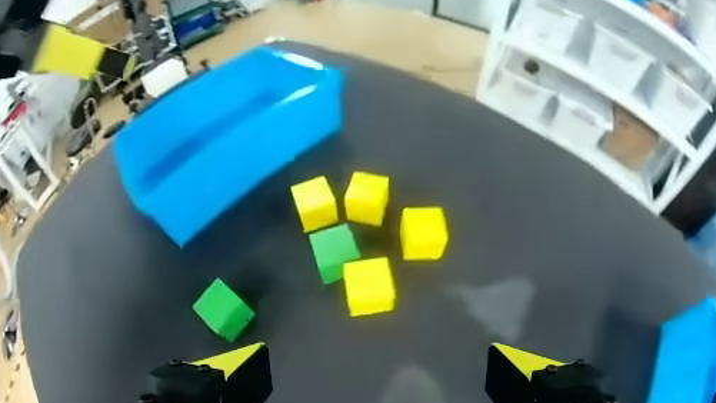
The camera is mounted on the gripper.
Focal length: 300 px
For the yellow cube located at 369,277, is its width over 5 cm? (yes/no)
No.
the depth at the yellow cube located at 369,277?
19.6 cm.
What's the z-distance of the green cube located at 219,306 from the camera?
17.8 cm.
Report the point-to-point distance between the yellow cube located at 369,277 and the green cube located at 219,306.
10.5 cm.
